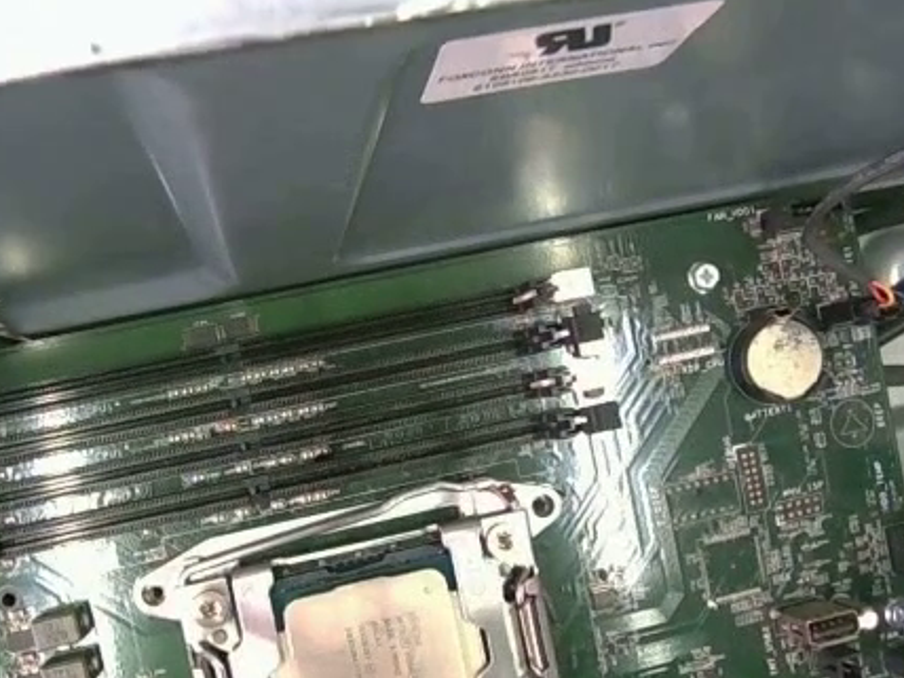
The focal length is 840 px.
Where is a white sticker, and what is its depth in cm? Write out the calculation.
Location: (501, 62)
Edges: (431, 73), (698, 29)
Size in the image = √((698 − 431)² + (73 − 29)²) = 271 px
Actual size ≈ 3.0 cm
Distance from the camera = focal length × actual size / size in the image = 840 × 3.0 / 271 = 9.3 cm
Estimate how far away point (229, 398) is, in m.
0.193
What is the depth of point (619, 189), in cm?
16.4
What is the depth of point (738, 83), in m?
0.112
